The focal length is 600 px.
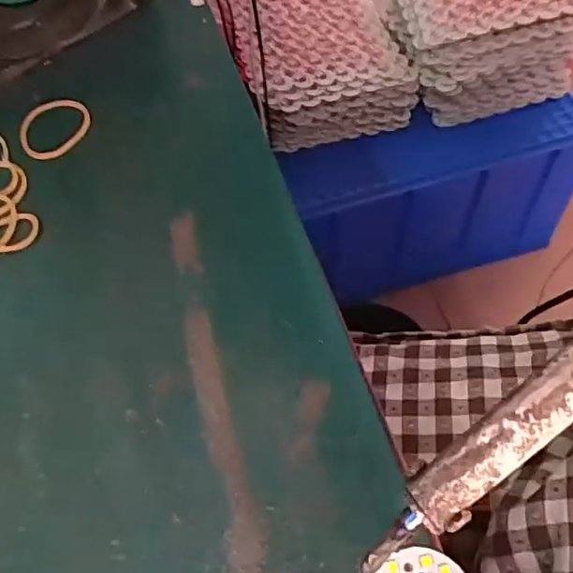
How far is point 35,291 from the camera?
227 mm

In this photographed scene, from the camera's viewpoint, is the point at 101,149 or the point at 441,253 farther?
the point at 441,253

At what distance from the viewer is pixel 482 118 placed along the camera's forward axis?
949mm

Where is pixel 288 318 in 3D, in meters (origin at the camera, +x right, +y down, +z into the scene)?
(0.001, 0.011, 0.211)

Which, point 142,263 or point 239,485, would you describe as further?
point 142,263

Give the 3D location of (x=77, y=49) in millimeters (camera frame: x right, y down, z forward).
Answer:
(-106, -120, 304)

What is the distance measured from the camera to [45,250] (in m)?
0.237

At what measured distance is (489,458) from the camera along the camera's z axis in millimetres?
130

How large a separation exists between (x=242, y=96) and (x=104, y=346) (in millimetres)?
129

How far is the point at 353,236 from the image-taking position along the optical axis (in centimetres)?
92.4

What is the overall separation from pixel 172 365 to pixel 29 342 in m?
0.053

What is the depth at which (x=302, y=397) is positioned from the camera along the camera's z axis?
19.9cm

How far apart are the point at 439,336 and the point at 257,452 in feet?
0.716

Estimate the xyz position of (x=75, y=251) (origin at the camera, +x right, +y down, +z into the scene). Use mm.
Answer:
(-84, -14, 237)

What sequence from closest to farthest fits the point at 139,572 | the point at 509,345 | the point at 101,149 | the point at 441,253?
the point at 139,572
the point at 101,149
the point at 509,345
the point at 441,253

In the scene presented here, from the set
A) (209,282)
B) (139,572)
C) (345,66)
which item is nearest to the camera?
(139,572)

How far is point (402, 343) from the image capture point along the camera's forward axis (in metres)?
0.370

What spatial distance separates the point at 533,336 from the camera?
35.3cm

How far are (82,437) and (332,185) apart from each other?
0.745 meters

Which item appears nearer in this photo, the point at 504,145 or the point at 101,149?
the point at 101,149

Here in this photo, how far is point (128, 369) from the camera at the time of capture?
20.7cm

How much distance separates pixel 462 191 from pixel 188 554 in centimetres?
82.8

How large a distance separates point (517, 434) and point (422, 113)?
0.873 metres
